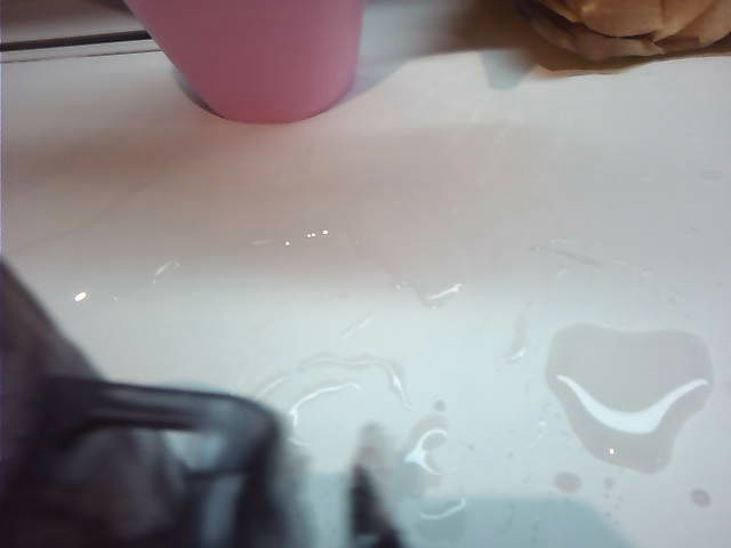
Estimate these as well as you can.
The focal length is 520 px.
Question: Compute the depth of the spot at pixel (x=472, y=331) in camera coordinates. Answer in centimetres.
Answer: 16.0 centimetres

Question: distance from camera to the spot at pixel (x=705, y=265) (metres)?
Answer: 0.161 metres

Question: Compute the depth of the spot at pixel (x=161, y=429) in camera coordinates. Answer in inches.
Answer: 6.0 inches

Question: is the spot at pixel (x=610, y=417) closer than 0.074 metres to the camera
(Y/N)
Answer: N

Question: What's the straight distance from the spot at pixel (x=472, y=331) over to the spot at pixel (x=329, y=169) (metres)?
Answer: 0.102 metres

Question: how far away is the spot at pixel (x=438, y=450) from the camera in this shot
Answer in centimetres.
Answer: 13.7 centimetres

